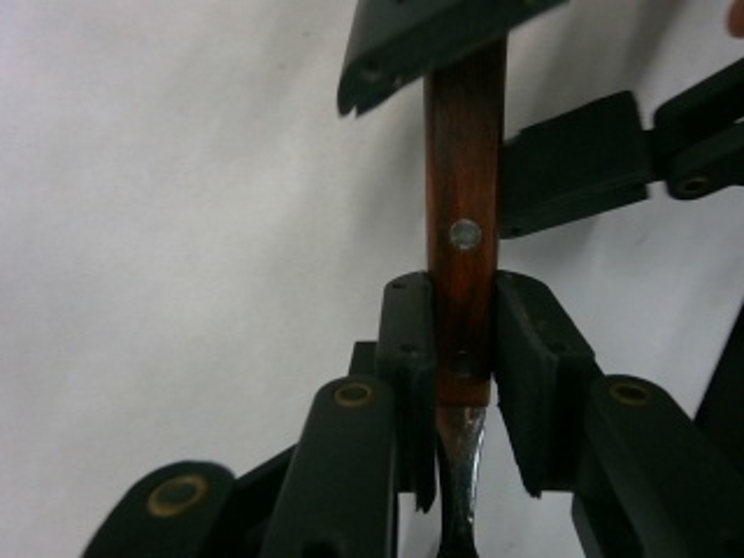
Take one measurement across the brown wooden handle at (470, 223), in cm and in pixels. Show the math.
True size ≈ 1.1 cm
Endpoints: (429, 222), (497, 225)
Size in the image = √((497 - 429)² + (225 - 222)²) = 68 px
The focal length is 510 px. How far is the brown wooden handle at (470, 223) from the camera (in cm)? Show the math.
Distance from the camera = focal length × true size / size in the image = 510 × 1.1 / 68 = 8.2 cm
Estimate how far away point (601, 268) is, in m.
0.14
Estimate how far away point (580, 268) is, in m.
0.14
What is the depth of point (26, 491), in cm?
11.6
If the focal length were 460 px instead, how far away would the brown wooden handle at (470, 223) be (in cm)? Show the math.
Distance from the camera = focal length × true size / size in the image = 460 × 1.1 / 68 = 7.4 cm
